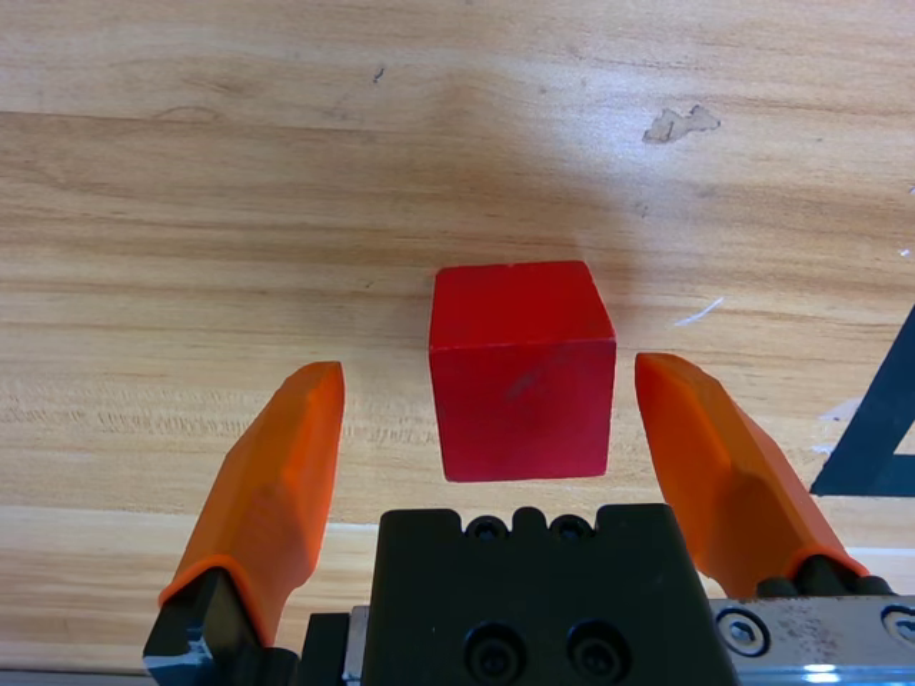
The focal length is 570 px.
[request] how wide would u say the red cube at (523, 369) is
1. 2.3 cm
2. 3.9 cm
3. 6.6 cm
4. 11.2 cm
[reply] 2
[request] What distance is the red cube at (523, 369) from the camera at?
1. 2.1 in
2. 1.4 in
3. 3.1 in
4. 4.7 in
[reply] 4
